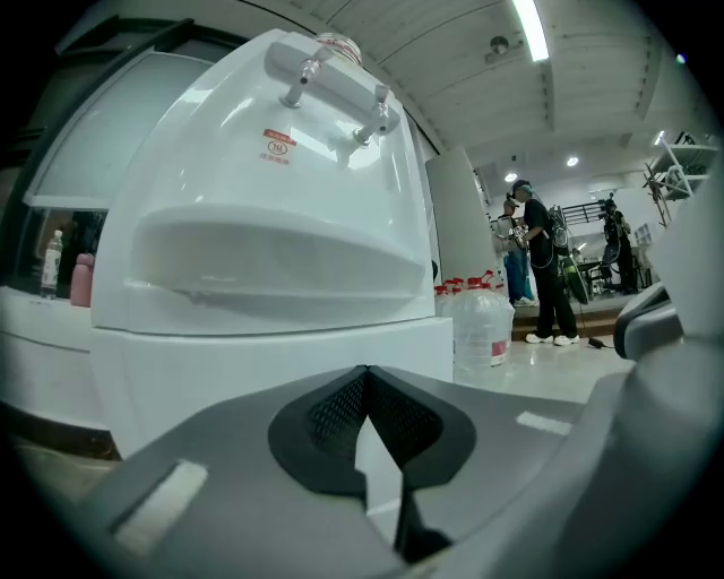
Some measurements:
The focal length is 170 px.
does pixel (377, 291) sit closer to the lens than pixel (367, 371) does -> No.
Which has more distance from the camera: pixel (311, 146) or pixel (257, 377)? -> pixel (311, 146)
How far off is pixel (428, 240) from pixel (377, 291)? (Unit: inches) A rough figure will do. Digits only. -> 5
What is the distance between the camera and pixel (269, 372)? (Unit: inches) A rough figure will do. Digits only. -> 4
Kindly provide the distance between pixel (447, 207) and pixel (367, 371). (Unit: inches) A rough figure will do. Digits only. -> 62
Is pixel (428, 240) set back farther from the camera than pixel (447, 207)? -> No.
